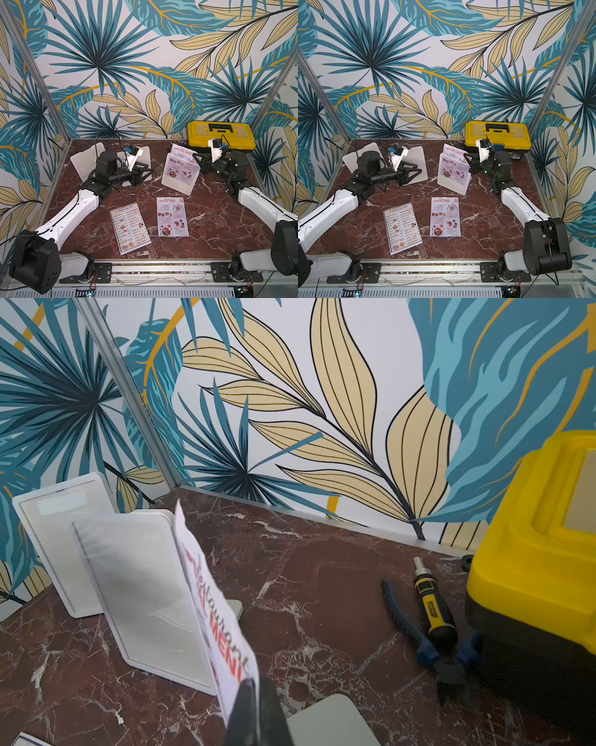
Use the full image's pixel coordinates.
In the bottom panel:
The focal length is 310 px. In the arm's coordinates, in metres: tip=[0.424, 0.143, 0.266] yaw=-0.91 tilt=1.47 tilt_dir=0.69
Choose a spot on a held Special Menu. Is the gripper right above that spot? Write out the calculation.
Held Special Menu: at (218, 628)
Where the gripper would land: (256, 694)
Error right in the image ≈ -0.011 m
Error up in the image ≈ 0.018 m
Image right, in the arm's axes = (cos(yaw), sin(yaw)) = (cos(-0.91), sin(-0.91)) = (0.614, -0.790)
Image up, in the arm's axes = (-sin(yaw), cos(yaw)) = (0.790, 0.614)
Move = error right × image right + error up × image up = -0.011 × (0.614, -0.790) + 0.018 × (0.790, 0.614) = (0.007, 0.020) m
Goal = tip + move = (0.424, 0.143) + (0.007, 0.020) = (0.431, 0.163) m
Distance to move = √(0.007² + 0.020²) = 0.021 m
Lined up (within 0.02 m)? 0.021 ≥ 0.02, so no
